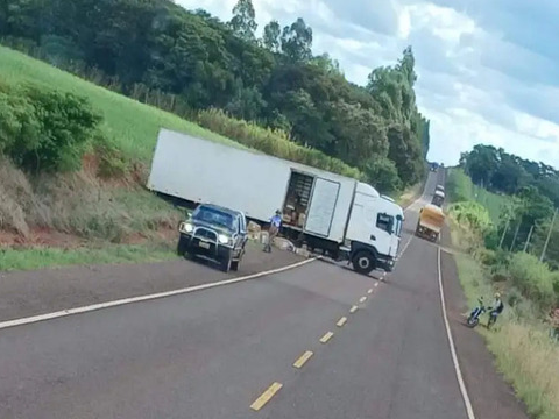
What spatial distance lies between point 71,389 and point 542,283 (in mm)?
58659

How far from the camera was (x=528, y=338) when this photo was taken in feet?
107

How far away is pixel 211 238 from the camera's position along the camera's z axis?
97.8 ft

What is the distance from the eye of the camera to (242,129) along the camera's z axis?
77.5m

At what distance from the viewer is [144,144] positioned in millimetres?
48679

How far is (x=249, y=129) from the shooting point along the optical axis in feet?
254

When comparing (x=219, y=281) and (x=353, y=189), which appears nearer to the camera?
(x=219, y=281)

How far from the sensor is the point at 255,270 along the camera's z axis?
110 feet

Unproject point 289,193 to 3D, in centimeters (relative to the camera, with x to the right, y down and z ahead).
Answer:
(43, -69, 4486)

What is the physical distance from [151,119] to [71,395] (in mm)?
49475

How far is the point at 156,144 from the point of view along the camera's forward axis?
4470 cm

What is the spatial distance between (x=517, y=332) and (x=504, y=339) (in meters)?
1.78

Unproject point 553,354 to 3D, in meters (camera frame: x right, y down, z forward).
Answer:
(7.75, 4.10, 29.11)

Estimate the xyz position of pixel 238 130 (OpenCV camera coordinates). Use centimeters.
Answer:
(-312, -593, 7727)

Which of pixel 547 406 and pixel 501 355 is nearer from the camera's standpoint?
pixel 547 406

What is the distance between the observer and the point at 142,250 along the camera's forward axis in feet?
93.4

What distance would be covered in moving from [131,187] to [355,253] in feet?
35.8

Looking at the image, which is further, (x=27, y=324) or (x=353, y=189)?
(x=353, y=189)

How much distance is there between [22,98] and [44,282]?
10.1 metres

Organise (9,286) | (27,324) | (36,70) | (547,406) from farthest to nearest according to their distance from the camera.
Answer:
(36,70), (547,406), (9,286), (27,324)

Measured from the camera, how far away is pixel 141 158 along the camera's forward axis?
1785 inches

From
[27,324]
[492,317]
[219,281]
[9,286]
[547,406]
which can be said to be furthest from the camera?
[492,317]

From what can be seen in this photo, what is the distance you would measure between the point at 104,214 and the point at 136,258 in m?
3.95
